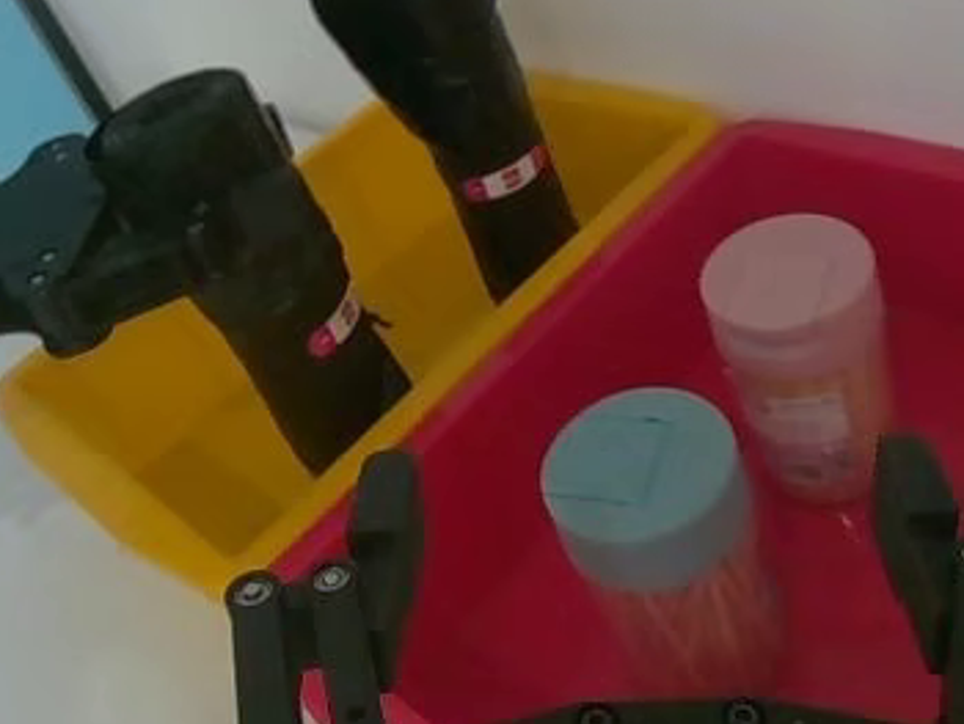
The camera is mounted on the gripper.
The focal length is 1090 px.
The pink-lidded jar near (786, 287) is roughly 0.044 m across.
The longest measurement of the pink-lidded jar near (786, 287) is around 0.090 m.
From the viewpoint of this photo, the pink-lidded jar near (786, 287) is 0.303 m away.
